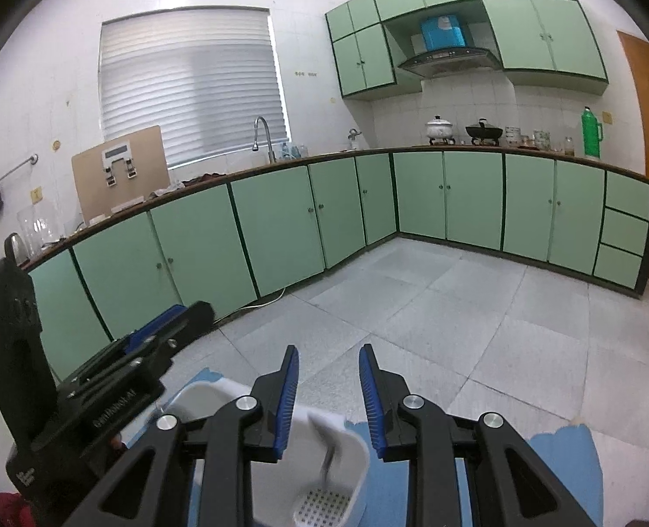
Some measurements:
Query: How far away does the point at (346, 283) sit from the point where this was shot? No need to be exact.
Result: approximately 168 centimeters
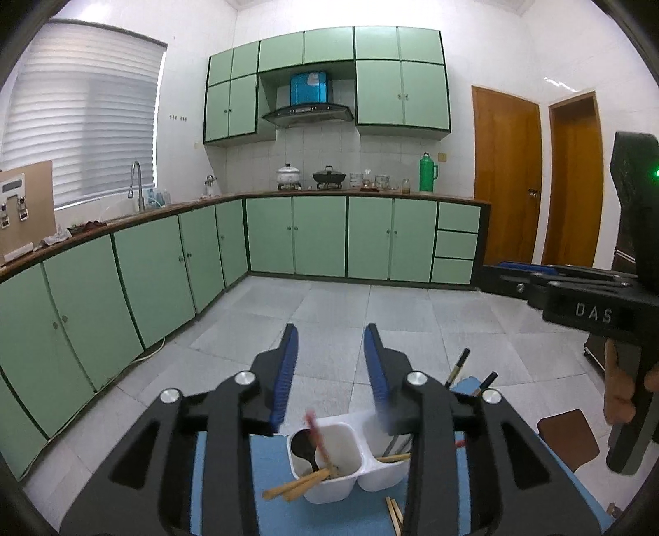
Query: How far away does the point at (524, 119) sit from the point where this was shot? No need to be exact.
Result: approximately 176 centimeters
